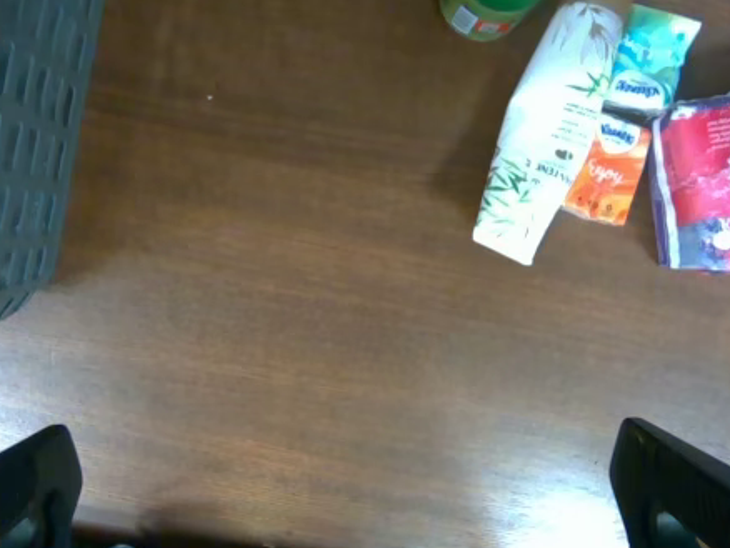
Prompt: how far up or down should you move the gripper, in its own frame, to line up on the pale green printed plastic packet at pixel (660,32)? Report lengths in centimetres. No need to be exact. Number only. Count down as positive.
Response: -5

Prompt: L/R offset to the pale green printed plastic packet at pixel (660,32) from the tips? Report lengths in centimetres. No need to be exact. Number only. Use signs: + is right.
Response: 23

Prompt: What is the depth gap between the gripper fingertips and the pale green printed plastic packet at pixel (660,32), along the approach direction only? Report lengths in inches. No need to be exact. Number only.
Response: 14

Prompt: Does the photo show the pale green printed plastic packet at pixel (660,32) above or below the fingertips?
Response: above

